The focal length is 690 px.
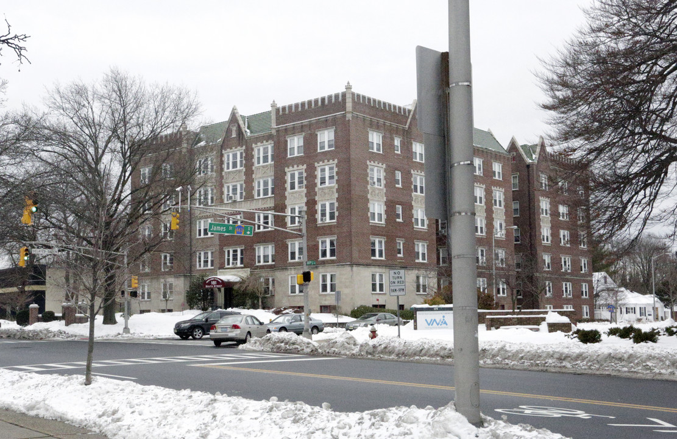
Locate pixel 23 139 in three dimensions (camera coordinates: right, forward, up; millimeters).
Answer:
(-10831, 23688, 2734)

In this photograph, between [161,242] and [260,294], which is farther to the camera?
[260,294]

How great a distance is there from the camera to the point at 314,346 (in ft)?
89.3

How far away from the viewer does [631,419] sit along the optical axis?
10141mm

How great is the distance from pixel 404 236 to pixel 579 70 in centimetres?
4255

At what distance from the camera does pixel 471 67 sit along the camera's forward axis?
22.8ft

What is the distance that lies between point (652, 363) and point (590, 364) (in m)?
1.62

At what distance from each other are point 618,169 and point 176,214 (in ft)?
76.2

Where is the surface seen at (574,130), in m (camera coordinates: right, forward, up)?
(6.47, 18.91, 2.45)

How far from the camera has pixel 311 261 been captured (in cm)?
5228

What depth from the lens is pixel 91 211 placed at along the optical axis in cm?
2533

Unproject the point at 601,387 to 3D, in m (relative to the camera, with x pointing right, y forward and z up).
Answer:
(5.58, 14.62, -3.56)

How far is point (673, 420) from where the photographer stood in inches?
394

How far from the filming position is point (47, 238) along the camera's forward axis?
45.3m

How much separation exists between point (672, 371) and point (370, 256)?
41.2m

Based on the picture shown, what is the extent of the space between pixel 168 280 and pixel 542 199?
41.0 m

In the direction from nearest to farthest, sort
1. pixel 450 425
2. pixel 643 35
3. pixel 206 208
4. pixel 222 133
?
pixel 450 425 → pixel 643 35 → pixel 206 208 → pixel 222 133

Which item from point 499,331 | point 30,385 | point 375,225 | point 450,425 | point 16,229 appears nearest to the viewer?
point 450,425

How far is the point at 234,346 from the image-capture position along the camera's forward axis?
33156 mm

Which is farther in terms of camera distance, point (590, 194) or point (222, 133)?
point (222, 133)

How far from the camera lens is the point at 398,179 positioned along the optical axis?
61062mm

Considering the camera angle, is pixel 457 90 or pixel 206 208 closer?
pixel 457 90

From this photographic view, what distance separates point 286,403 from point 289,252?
51.5m
